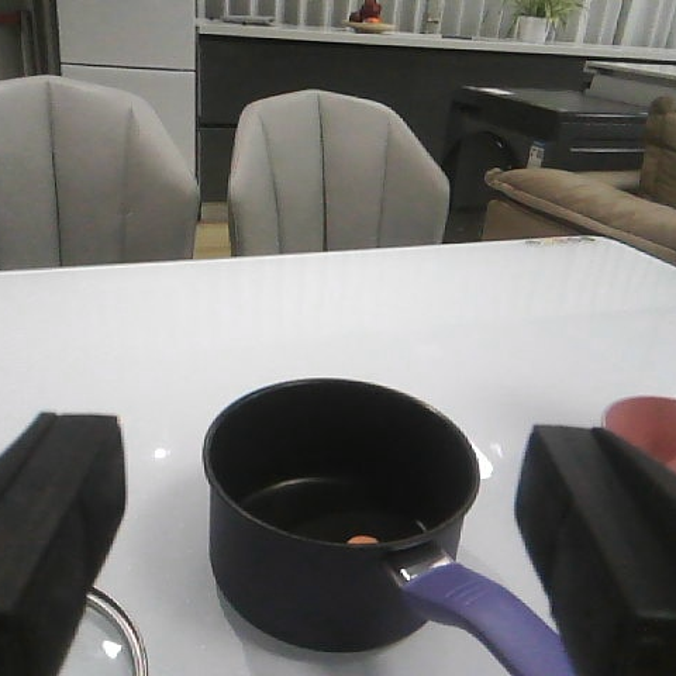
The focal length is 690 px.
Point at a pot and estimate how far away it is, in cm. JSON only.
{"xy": [342, 482], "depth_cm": 52.2}
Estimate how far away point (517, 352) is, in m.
0.766
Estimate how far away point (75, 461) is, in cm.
9.0
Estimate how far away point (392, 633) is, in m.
0.390
